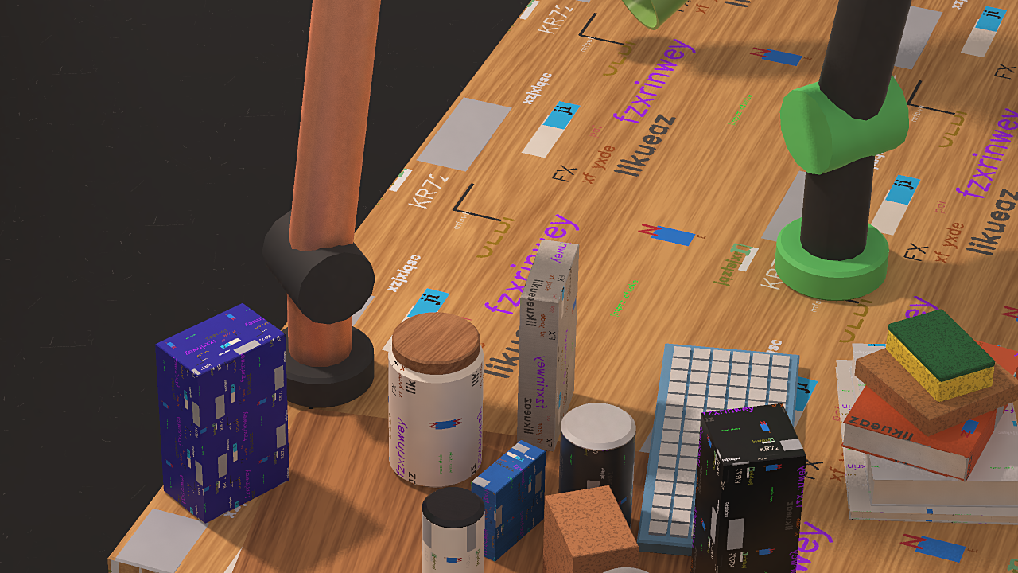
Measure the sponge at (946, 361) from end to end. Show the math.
True size ~ 9.7 cm
Edge pixels: (903, 319), (975, 390)
Apparent size = sqrt((975 - 903)**2 + (390 - 319)**2) = 101 px
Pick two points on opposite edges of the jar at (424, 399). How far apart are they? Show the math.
True size ~ 8.4 cm
Edge pixels: (389, 399), (482, 399)
Apparent size = 482 - 389 = 93 px
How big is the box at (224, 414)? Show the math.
True size ~ 18.2 cm
Edge pixels: (218, 314), (230, 510)
Apparent size = sqrt((230 - 218)**2 + (510 - 314)**2) = 196 px
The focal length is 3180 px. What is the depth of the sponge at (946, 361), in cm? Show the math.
Distance from the camera = focal length * true size / apparent size = 3180 * 9.7 / 101 = 305.4 cm
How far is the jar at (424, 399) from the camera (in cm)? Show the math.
Distance from the camera = focal length * true size / apparent size = 3180 * 8.4 / 93 = 287.2 cm
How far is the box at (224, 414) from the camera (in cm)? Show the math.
Distance from the camera = focal length * true size / apparent size = 3180 * 18.2 / 196 = 295.3 cm
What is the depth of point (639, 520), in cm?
284.5
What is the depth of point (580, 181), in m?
3.321
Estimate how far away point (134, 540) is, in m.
2.832
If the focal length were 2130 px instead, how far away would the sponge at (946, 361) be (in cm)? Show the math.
Distance from the camera = focal length * true size / apparent size = 2130 * 9.7 / 101 = 204.6 cm
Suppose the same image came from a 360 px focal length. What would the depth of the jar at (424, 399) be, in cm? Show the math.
Distance from the camera = focal length * true size / apparent size = 360 * 8.4 / 93 = 32.5 cm
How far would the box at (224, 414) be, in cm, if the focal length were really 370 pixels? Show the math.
Distance from the camera = focal length * true size / apparent size = 370 * 18.2 / 196 = 34.4 cm
